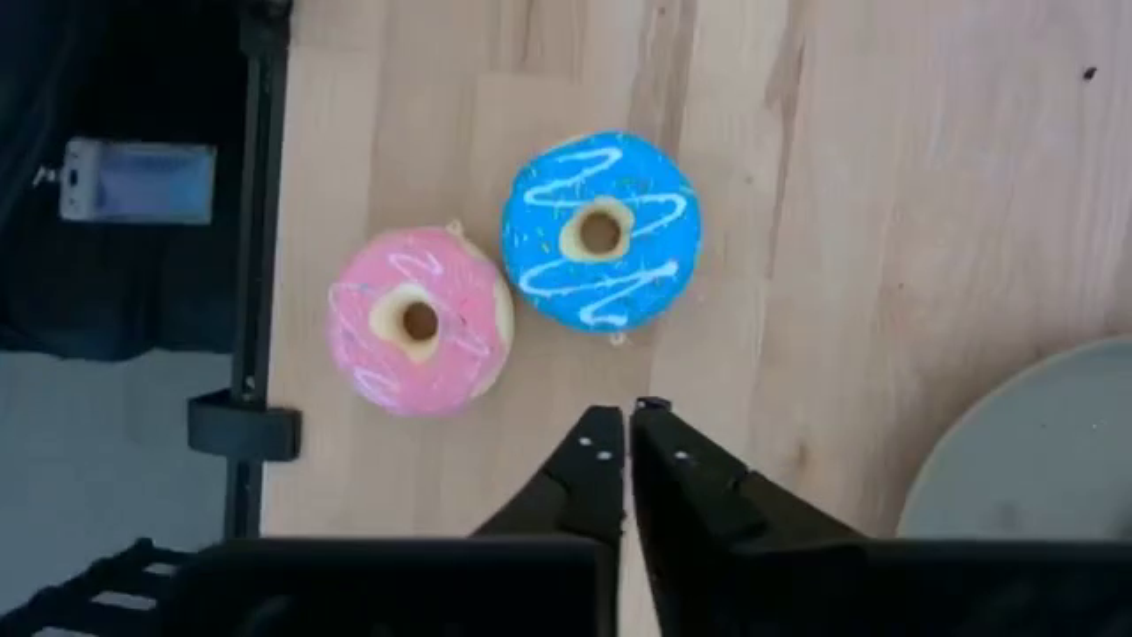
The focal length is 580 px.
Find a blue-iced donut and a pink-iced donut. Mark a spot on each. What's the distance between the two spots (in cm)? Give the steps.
Blue-iced donut: at (604, 280), depth ≈ 23.1 cm
Pink-iced donut: at (421, 315), depth ≈ 25.7 cm
Gap across the image ≈ 8.1 cm
Depth gap = 25.7 - 23.1 = 2.6 cm
Straight-line distance = sqrt(gap across the image^2 + depth gap^2) = sqrt(8.1^2 + 2.6^2) = 8.5 cm
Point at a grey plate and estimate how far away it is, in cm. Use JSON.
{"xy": [1023, 478], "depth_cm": 24.4}
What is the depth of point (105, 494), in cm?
114.7
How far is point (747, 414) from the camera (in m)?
0.26
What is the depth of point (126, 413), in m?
1.13
